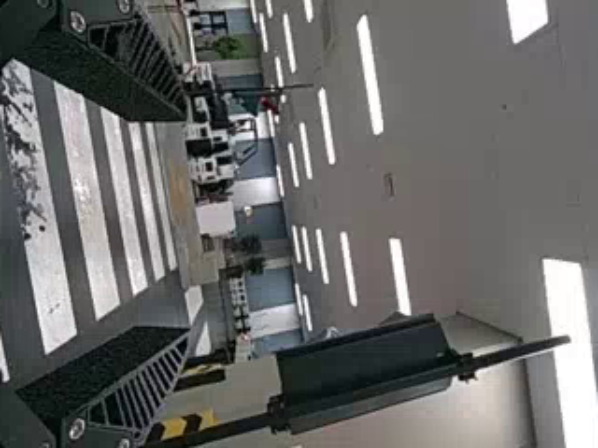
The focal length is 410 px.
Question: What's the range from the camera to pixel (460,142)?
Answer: ~2791 mm

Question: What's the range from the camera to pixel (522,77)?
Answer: ~2072 mm

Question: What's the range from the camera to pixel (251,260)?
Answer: ~14974 mm

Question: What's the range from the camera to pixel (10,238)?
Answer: ~2138 mm

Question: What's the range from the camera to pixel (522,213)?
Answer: ~2236 mm

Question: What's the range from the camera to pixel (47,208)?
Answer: ~2557 mm

